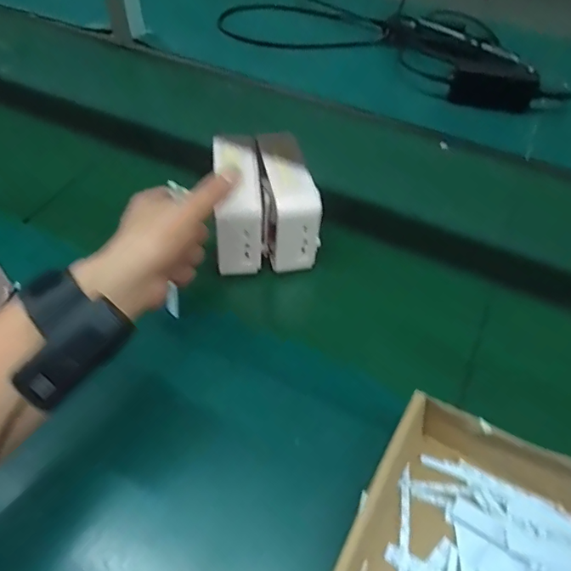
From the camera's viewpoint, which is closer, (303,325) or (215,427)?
(215,427)

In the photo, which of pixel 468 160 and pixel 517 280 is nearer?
pixel 517 280

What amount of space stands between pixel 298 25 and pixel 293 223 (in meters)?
0.565

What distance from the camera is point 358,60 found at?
2.804 ft

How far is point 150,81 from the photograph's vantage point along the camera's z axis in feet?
3.386

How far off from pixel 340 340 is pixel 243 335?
10.6 centimetres

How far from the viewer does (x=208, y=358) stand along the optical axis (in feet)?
1.560

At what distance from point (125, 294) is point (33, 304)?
57mm

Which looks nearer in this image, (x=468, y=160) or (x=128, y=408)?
(x=128, y=408)

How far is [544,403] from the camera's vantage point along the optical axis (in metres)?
0.454

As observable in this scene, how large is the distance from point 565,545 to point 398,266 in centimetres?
29.0

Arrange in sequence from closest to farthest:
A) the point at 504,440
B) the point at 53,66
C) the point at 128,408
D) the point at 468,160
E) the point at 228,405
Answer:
1. the point at 504,440
2. the point at 128,408
3. the point at 228,405
4. the point at 468,160
5. the point at 53,66

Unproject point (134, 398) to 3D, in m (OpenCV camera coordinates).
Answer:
(-0.136, 0.102, 0.438)

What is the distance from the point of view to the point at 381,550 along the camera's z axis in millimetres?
340

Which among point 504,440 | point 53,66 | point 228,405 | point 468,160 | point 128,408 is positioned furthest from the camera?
point 53,66

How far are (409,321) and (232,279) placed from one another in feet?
0.639

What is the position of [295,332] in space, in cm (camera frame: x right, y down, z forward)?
(1.0, 5.1, 52.0)

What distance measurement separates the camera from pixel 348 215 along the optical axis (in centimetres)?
53.4

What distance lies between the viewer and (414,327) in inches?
20.44

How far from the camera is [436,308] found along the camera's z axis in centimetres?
51.8

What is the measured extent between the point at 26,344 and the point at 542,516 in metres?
0.373

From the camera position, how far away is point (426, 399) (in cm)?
34.3

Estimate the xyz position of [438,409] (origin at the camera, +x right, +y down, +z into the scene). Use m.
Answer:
(0.108, 0.088, 0.343)
